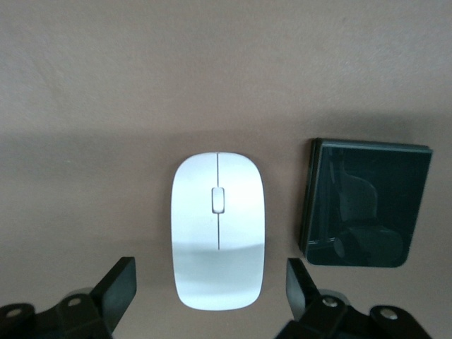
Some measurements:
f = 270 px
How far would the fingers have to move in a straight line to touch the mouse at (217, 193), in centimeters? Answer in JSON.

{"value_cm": 5.0}

